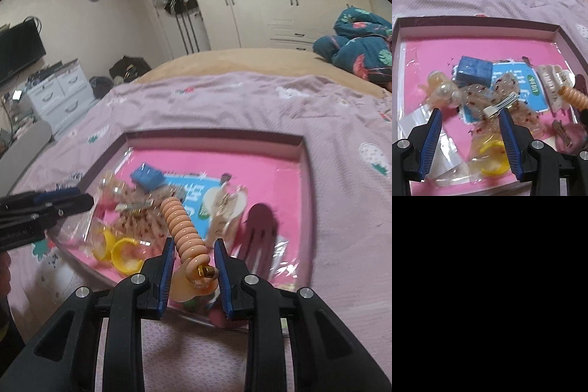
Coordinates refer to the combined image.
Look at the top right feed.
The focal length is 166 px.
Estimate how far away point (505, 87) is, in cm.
19.4
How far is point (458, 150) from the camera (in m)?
0.16
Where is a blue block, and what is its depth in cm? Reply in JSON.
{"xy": [475, 70], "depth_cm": 19.6}
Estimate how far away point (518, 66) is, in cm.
24.5
